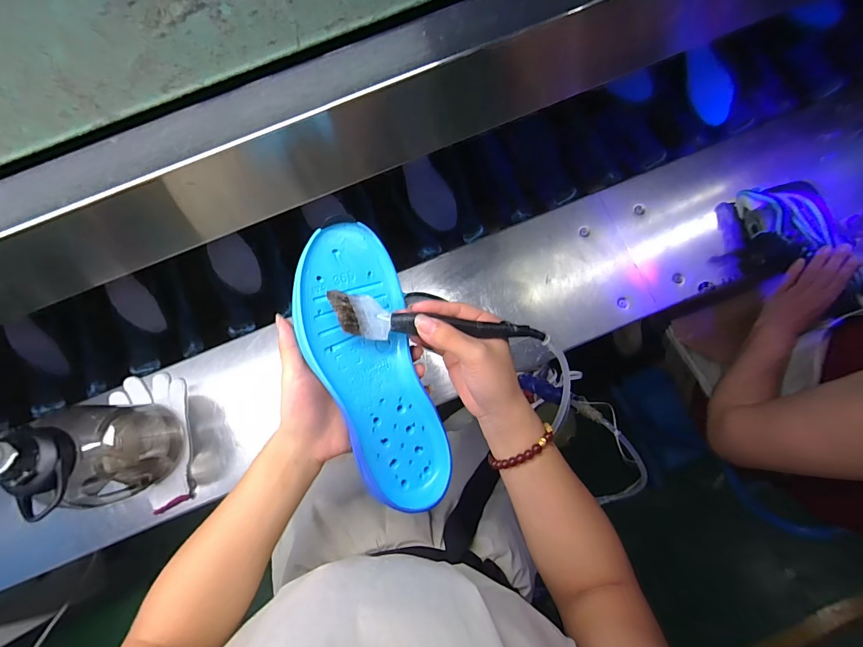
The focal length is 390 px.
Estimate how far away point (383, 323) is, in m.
0.305
